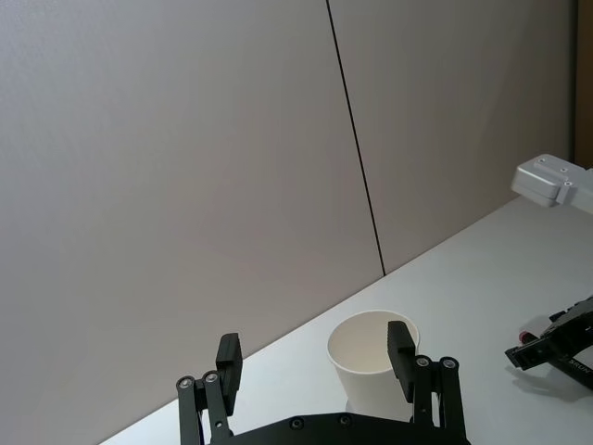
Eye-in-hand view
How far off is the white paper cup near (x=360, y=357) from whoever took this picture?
38.4 cm.

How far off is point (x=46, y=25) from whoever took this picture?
35.6 cm.

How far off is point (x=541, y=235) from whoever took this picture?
63.8 cm.

